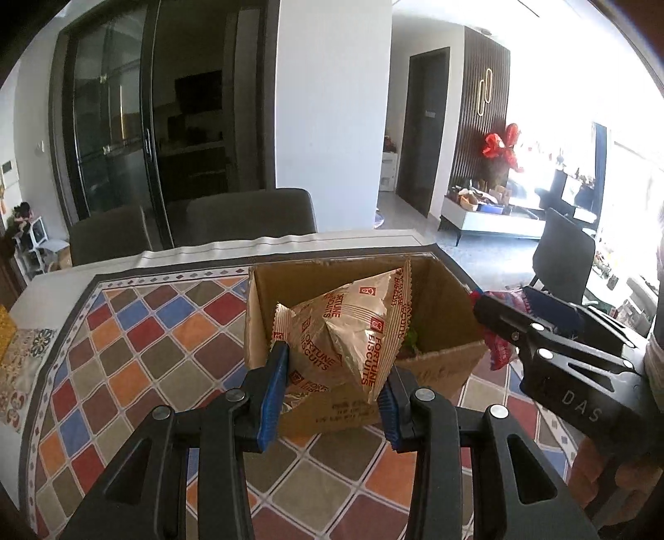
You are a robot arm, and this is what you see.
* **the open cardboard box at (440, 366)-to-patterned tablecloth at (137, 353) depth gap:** 126mm
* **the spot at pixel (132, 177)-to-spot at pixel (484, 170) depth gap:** 1039mm
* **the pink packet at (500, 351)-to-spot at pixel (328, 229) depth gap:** 1407mm
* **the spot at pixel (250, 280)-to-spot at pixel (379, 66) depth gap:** 718mm
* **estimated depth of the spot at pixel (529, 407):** 273mm
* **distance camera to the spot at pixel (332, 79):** 998mm
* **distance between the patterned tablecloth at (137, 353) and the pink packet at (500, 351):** 482mm
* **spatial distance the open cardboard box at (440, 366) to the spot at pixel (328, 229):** 1388mm
